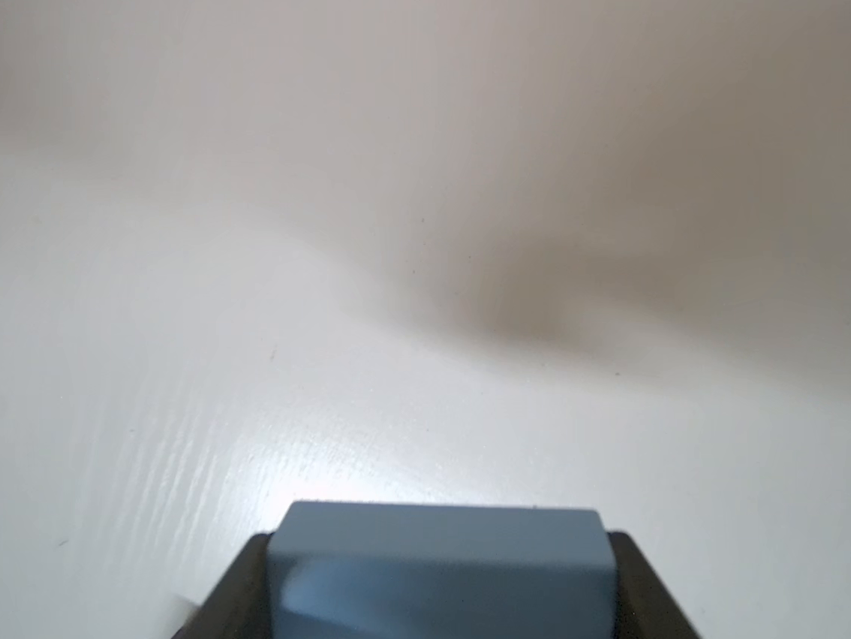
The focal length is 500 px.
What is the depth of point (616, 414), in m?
0.149
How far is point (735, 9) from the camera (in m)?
0.136
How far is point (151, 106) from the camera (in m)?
0.154
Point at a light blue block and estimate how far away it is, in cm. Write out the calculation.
Pixel: (425, 601)
Edges: (272, 599), (615, 609)
Size in the image = √((615 − 272)² + (609 − 599)²) = 343 px
Physical size ≈ 5.6 cm
Depth = focal length × physical size ÷ size in the image = 500 × 5.6 ÷ 343 = 8.2 cm
